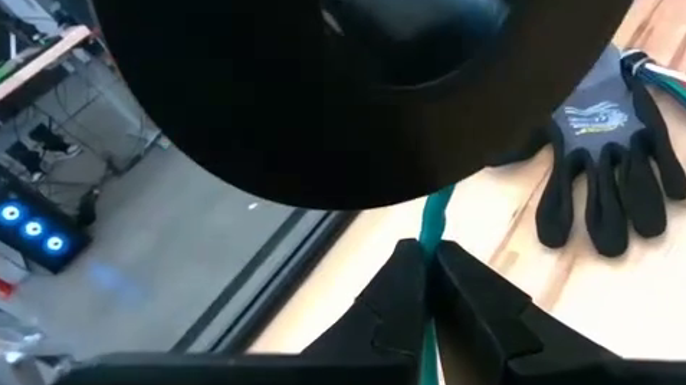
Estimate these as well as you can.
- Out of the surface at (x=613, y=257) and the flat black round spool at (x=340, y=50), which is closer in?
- The flat black round spool at (x=340, y=50) is in front.
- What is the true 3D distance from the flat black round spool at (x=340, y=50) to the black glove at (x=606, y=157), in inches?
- Estimated: 12.7 in.
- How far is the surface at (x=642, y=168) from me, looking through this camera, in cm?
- It's roughly 31.0 cm from the lens.
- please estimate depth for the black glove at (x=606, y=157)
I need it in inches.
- Roughly 12.9 in from the viewpoint.
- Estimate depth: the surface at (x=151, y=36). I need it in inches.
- The depth is 2.4 in.
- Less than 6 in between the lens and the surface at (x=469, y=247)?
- no
